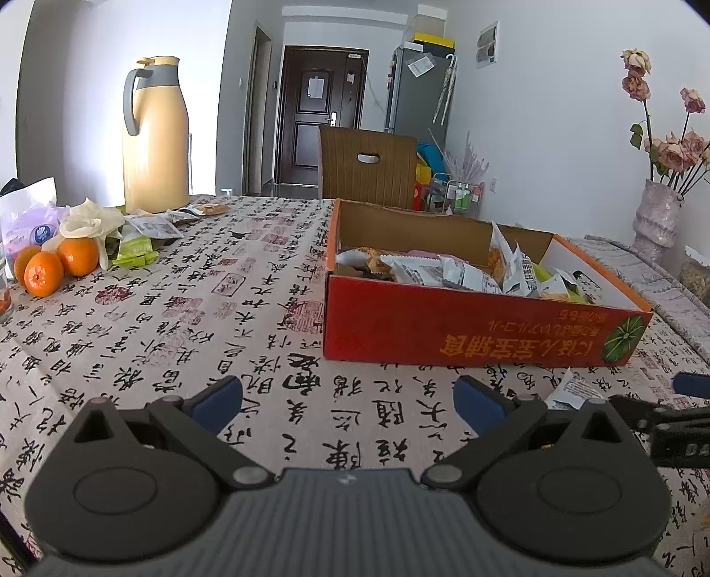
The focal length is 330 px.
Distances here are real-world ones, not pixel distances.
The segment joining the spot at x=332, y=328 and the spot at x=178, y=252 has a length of 276 millimeters.
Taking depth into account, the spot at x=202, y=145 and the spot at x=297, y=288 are 2643 millimeters apart.
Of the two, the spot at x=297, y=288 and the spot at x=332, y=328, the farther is the spot at x=297, y=288.
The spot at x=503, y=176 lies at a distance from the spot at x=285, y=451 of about 1966 millimeters.
